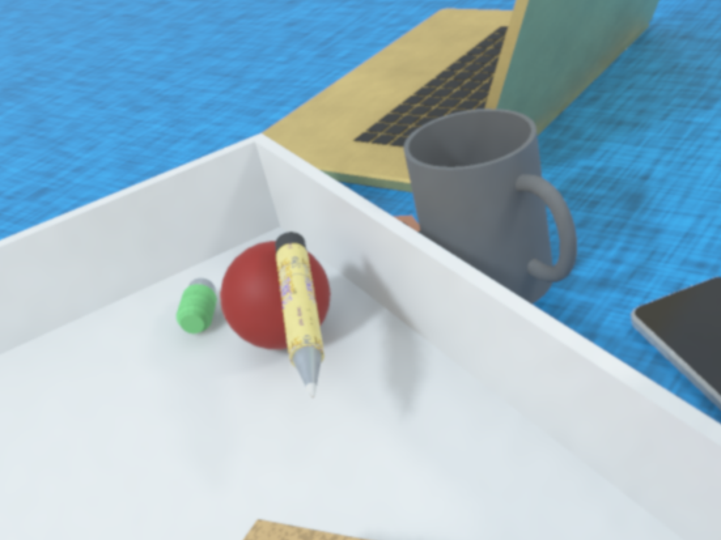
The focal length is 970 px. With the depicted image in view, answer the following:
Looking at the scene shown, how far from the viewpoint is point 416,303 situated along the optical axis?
0.571m

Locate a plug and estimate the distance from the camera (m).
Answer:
[196,306], 0.630 m

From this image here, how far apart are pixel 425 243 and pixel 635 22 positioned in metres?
0.464

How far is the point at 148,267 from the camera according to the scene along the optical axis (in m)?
0.701

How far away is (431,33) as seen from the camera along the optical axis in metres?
1.015

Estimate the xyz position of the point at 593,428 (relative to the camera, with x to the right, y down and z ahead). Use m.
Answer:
(0.109, 0.074, 0.447)

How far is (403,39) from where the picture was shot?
101.5 cm

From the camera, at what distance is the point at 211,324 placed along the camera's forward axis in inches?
25.49

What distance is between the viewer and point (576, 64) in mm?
780

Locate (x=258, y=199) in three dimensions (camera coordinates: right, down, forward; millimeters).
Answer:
(-75, -52, 725)

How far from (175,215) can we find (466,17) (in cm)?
47.7

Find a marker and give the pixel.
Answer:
(300, 309)

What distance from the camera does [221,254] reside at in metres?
0.725

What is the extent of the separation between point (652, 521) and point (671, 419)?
0.070 m

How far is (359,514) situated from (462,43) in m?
0.613

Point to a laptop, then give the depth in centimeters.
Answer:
[461, 54], 94.7 centimeters

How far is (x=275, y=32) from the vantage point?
1.163 m
